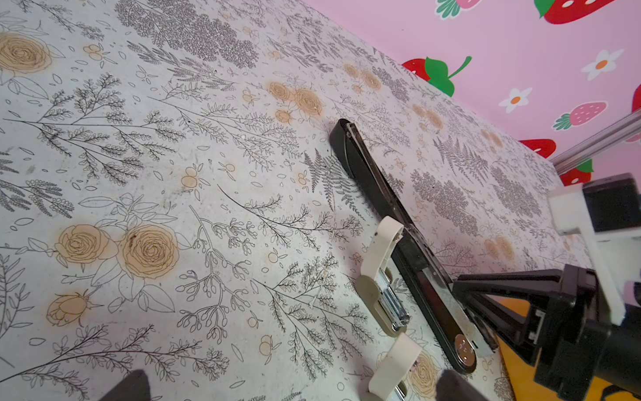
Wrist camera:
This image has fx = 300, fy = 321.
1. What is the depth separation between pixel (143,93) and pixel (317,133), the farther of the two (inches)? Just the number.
4.3
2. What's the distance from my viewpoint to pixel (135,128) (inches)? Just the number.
9.5
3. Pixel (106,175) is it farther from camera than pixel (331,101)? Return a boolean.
False
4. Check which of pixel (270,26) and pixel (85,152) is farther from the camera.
pixel (270,26)
